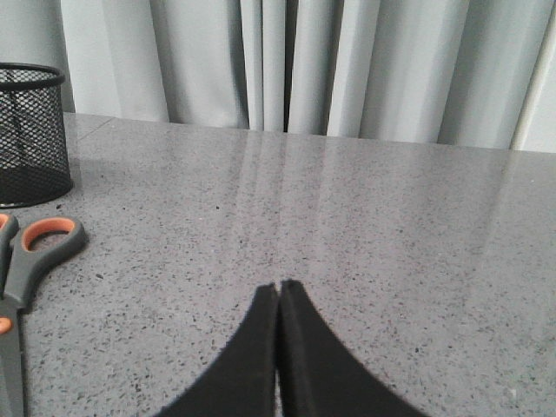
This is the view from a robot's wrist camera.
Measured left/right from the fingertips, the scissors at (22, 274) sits 14.7 centimetres to the left.
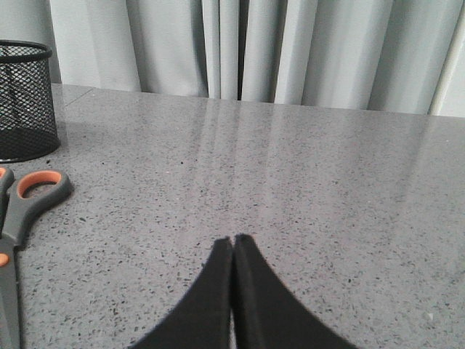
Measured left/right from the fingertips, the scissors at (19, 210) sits 14.9 centimetres to the left.
